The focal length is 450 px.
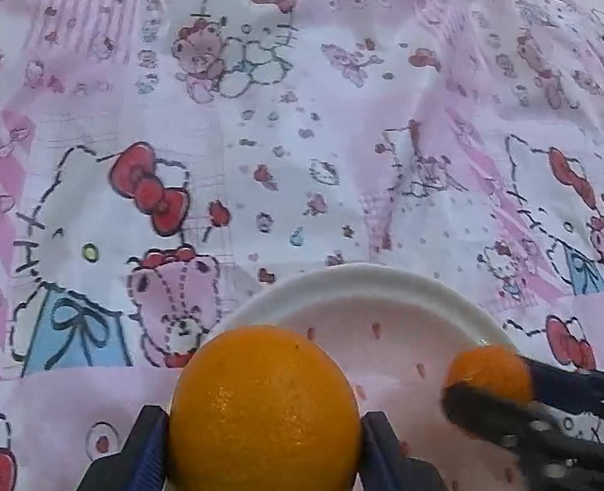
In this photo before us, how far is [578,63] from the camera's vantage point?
43.3 cm

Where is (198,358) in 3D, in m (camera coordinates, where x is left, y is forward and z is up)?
(0.026, 0.109, -0.028)

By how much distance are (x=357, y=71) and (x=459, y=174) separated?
10.4 cm

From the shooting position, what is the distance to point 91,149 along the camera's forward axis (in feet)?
0.771

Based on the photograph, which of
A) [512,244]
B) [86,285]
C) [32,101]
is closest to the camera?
[86,285]

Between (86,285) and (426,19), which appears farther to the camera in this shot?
(426,19)

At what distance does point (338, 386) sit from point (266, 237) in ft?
0.427

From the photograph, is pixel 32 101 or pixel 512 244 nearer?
pixel 32 101

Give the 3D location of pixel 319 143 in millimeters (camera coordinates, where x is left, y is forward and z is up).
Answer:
(-11, 261, 60)

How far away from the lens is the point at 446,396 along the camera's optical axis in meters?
0.177

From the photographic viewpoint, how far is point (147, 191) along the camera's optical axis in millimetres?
225

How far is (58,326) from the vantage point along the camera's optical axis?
0.563 feet

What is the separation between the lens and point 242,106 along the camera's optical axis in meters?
0.274

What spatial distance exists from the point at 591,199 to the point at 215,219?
29.9 cm

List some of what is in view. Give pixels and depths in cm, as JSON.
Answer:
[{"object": "pink cartoon-print sheet", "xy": [186, 130], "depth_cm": 25.6}]

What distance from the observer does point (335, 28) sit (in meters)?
0.340

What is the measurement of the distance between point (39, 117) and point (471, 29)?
0.382m

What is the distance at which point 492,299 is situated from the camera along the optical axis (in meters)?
0.248
